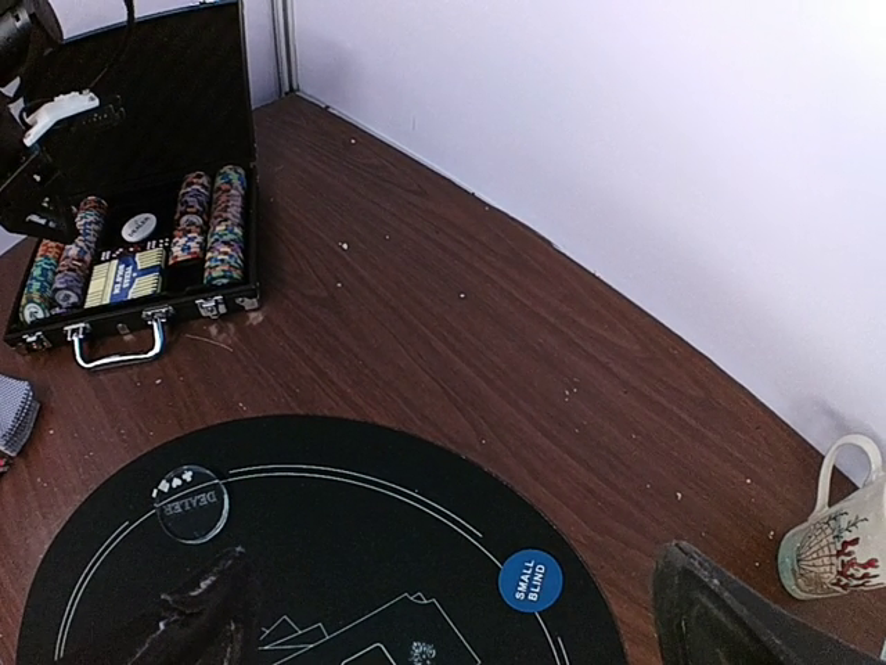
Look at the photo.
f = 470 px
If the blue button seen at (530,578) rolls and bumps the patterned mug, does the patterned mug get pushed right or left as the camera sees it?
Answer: Right.
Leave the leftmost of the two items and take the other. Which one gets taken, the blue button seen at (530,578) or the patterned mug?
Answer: The patterned mug.
